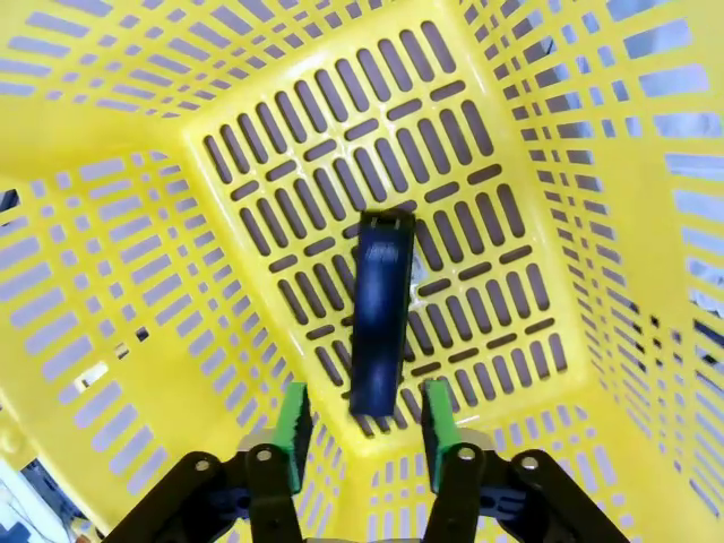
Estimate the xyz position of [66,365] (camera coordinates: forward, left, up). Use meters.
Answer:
(0.132, 0.118, -0.034)

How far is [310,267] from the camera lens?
0.261 meters

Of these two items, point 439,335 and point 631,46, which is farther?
point 439,335

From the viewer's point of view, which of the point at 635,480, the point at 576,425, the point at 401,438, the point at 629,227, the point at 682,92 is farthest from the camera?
the point at 401,438

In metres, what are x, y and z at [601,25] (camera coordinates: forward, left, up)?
(0.092, -0.072, 0.078)

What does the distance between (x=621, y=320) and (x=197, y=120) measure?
269 mm

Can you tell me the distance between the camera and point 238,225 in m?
0.259

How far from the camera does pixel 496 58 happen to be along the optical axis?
181 millimetres

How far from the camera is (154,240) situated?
0.200m

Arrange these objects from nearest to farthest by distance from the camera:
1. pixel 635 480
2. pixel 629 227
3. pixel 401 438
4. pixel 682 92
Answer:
pixel 682 92, pixel 629 227, pixel 635 480, pixel 401 438

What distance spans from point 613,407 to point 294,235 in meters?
0.234

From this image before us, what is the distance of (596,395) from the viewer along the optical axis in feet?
0.798

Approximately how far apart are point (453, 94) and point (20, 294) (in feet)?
0.778

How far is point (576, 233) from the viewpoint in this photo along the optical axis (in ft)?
0.635

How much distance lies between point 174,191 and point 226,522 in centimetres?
19.2

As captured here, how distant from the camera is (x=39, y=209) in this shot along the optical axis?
13.8 cm

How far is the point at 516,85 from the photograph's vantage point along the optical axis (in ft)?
0.582

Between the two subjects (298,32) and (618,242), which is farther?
(298,32)

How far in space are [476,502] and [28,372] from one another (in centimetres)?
15.6

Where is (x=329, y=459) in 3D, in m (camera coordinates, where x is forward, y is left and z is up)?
(0.276, 0.023, -0.128)

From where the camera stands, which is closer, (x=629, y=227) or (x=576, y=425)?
(x=629, y=227)

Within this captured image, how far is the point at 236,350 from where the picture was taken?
233mm

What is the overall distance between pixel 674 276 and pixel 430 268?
0.500 ft
